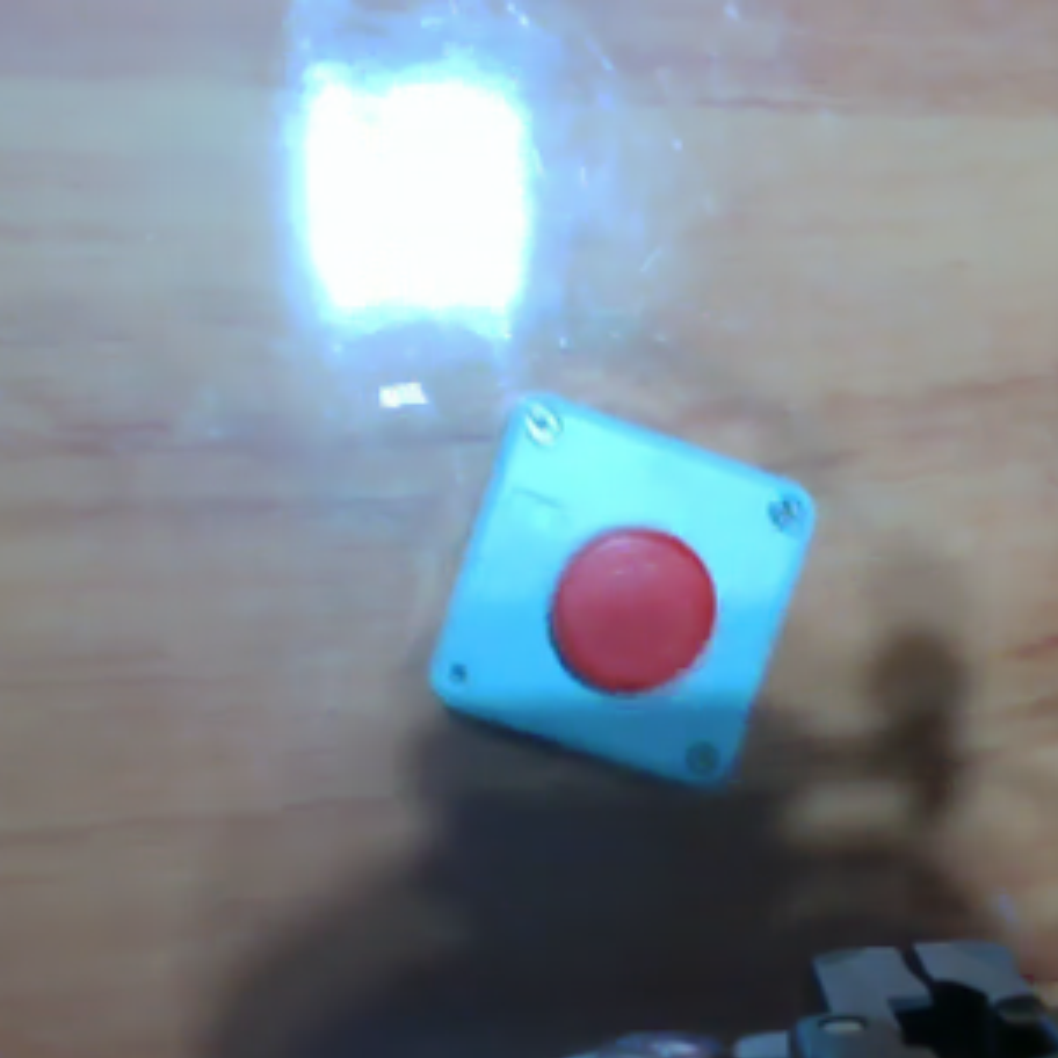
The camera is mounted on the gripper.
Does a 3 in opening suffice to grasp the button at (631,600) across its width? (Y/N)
Y.

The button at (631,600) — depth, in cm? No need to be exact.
Somewhere near 33 cm.

